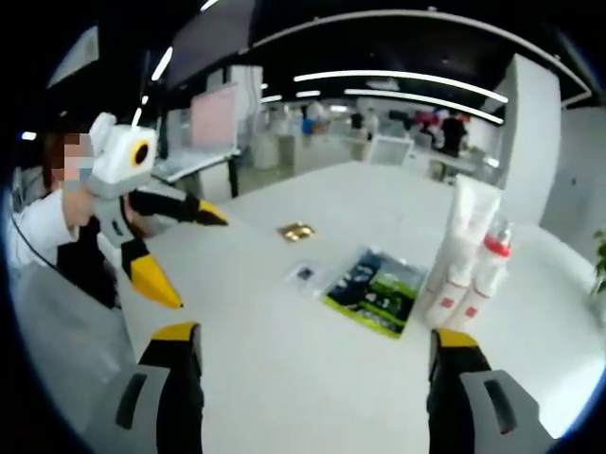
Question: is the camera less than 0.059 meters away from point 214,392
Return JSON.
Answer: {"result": false}

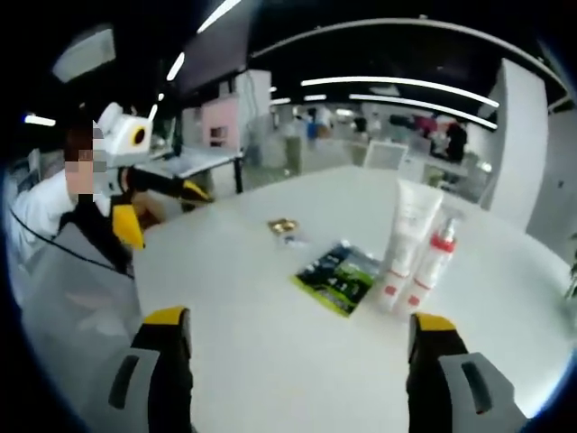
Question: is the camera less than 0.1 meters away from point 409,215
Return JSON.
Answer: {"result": false}

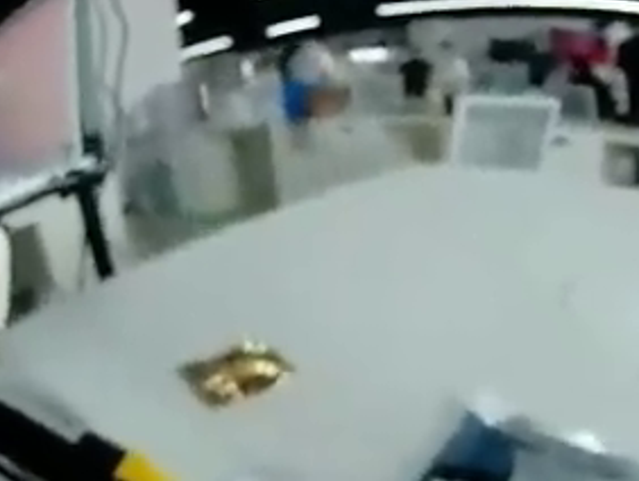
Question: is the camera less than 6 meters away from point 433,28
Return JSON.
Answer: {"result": true}

